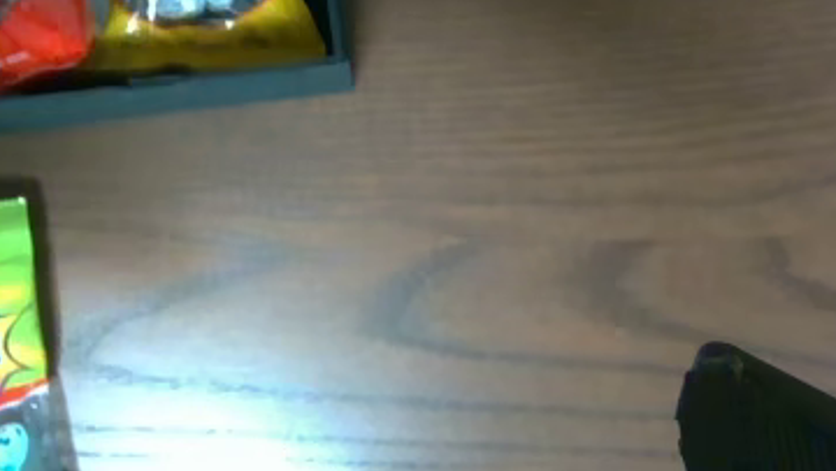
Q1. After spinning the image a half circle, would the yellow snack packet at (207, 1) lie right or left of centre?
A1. right

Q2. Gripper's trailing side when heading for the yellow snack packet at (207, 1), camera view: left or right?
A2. right

